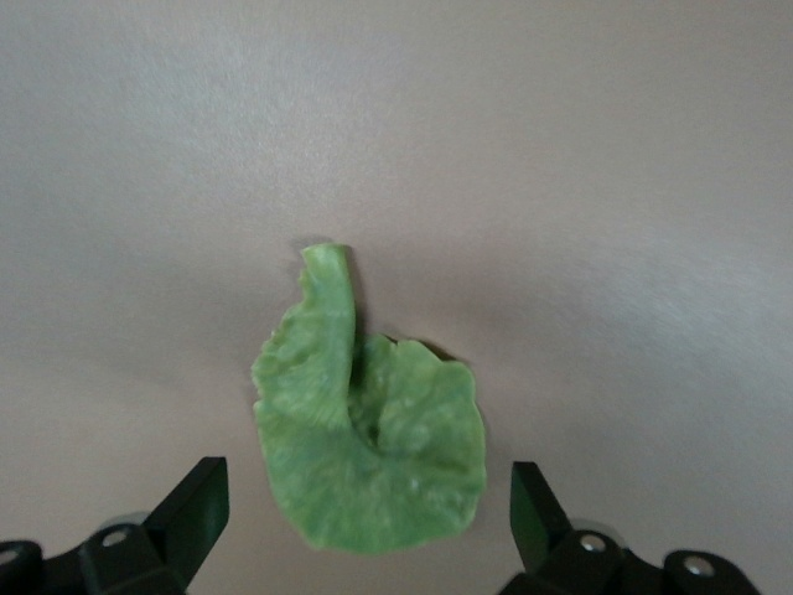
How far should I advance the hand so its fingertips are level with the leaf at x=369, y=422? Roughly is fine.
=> 5 centimetres in the pointing direction.
